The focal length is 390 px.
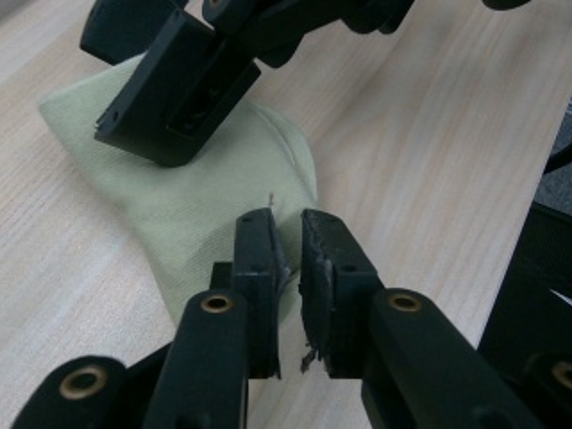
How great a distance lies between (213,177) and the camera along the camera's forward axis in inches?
4.03

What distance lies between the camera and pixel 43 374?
0.105 meters

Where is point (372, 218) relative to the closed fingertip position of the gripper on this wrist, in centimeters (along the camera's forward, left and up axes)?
(2.5, -3.0, 0.6)

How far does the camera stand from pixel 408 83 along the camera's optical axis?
6.57 inches

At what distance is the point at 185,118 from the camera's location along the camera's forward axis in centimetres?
8.9

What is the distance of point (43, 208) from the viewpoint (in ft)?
0.408

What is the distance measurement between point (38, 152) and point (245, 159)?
0.268 ft

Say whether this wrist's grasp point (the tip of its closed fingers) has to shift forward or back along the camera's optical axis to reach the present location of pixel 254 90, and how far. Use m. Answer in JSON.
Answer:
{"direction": "forward", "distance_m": 0.041}

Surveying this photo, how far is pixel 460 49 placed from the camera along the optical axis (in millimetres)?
178

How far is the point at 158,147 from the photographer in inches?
3.58

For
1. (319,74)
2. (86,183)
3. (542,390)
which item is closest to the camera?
(542,390)

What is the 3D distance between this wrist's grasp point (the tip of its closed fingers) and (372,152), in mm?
58

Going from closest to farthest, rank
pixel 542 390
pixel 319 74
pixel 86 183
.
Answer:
pixel 542 390
pixel 86 183
pixel 319 74

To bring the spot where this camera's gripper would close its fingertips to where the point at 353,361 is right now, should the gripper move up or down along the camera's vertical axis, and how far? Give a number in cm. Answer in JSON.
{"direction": "down", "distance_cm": 2.1}

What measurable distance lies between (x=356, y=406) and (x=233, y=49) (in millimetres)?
104

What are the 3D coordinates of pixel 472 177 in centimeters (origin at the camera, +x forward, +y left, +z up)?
(15.1, -7.0, 1.4)

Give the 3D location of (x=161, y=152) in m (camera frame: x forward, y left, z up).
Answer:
(0.093, 0.031, 0.015)

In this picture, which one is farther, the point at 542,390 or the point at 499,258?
the point at 499,258

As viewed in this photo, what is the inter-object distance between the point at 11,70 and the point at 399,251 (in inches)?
6.39

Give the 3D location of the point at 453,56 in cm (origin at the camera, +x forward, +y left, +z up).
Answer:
(17.6, -7.3, 7.0)

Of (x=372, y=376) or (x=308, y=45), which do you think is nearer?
(x=372, y=376)

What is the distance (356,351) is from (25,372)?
0.310 ft

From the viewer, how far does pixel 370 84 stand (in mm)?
164

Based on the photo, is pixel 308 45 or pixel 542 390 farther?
pixel 308 45

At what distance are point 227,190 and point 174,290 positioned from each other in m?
0.030

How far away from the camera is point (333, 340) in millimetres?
74

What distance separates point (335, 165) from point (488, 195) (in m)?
0.058
